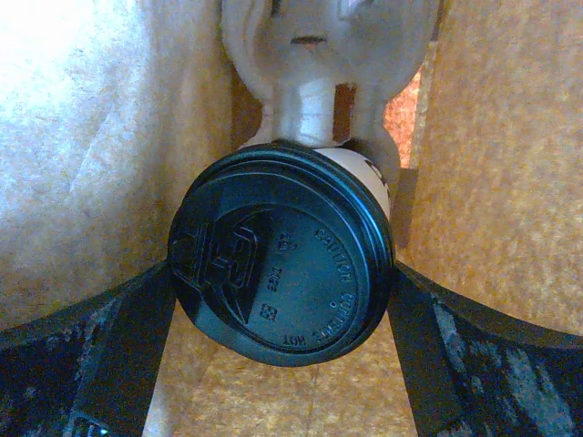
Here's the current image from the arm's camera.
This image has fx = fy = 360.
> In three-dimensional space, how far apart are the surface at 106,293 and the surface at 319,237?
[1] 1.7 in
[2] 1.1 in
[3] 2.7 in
[3]
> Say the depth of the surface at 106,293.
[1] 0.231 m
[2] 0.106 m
[2]
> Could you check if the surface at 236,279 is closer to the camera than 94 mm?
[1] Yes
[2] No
[2]
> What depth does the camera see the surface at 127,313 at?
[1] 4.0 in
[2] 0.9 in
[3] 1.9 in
[1]
